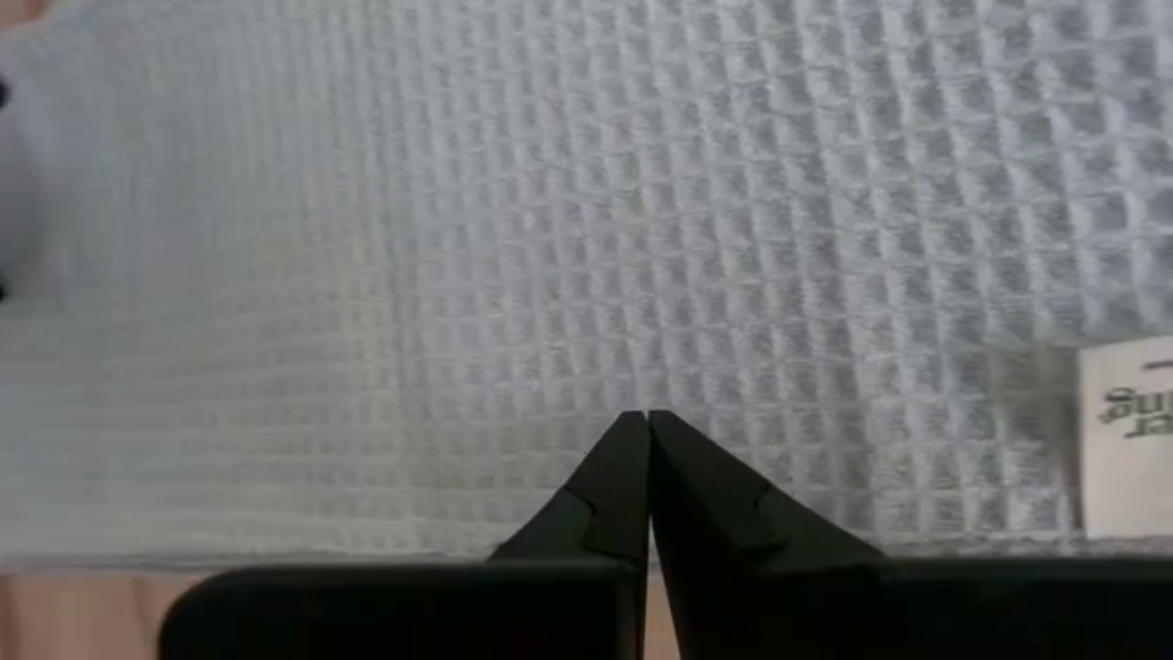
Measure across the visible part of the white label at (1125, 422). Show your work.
Physical span ≈ 3.2 cm
Edges: (1125, 341), (1125, 536)
Apparent span = 536 - 341 = 195 px
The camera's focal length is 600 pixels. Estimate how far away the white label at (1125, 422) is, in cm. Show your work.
Distance from the camera = focal length * physical span / apparent span = 600 * 3.2 / 195 = 9.8 cm
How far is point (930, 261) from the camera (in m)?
0.107
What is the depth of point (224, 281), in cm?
17.5
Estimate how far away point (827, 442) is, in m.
0.113
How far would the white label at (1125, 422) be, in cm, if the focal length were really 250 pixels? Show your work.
Distance from the camera = focal length * physical span / apparent span = 250 * 3.2 / 195 = 4.1 cm
